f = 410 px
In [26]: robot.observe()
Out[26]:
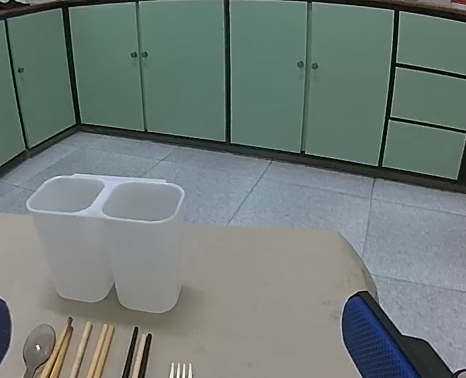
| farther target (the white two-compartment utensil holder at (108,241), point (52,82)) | Point (52,82). |
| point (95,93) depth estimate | 2.2m. |
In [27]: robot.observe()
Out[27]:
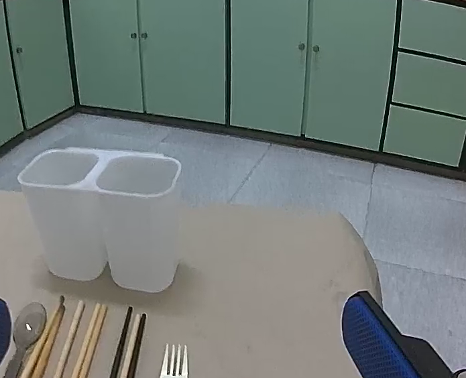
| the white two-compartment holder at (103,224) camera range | 0.4m. |
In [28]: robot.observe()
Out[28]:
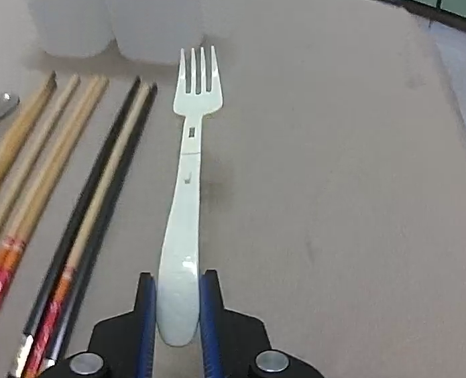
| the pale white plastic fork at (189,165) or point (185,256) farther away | The pale white plastic fork at (189,165). |
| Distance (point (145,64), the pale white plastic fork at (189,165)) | 0.2m. |
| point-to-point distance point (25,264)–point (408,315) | 0.2m. |
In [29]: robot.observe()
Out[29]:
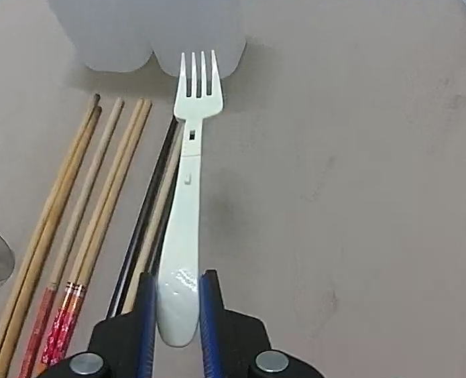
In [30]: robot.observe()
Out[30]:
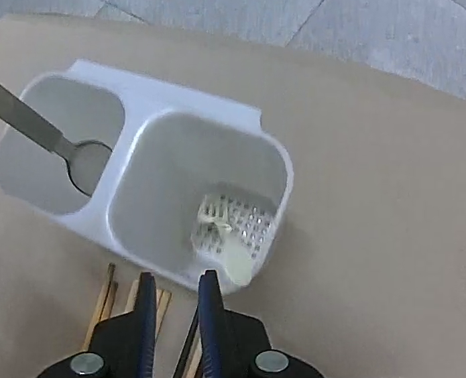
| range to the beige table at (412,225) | 0.3m. |
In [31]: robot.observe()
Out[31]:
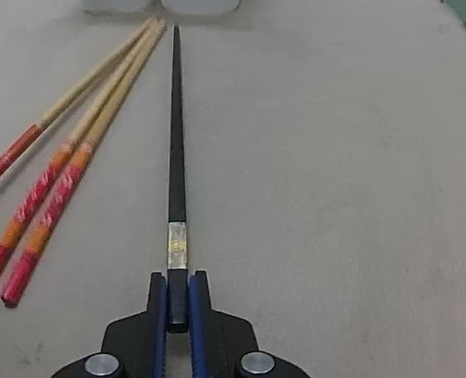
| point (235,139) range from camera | 0.2m. |
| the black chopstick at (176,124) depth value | 0.2m. |
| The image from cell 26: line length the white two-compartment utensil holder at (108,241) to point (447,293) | 1.2m. |
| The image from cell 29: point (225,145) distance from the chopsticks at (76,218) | 0.1m. |
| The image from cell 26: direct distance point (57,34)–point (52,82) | 0.3m. |
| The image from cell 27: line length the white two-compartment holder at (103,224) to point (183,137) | 1.7m. |
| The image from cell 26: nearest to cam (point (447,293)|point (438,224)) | Point (447,293). |
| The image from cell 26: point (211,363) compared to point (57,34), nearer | Point (211,363). |
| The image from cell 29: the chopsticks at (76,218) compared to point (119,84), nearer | The chopsticks at (76,218). |
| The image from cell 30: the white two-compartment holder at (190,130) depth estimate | 0.2m. |
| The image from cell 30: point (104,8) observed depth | 1.0m. |
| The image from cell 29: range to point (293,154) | 0.3m. |
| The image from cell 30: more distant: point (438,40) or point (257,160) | Point (438,40). |
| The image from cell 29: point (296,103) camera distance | 0.3m. |
